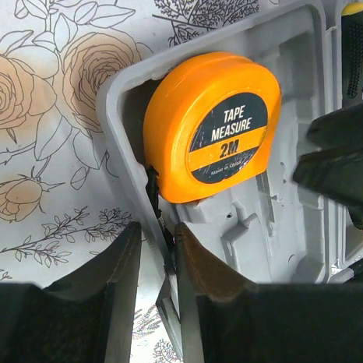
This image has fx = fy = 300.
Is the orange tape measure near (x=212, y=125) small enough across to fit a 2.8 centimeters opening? no
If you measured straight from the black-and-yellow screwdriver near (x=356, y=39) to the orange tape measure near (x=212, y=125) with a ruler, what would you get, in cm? 10.8 centimeters
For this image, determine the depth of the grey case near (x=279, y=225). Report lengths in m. 0.198 meters
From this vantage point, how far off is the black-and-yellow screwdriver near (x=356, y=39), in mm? 156 millimeters
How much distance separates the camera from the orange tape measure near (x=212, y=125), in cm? 11.1 centimeters
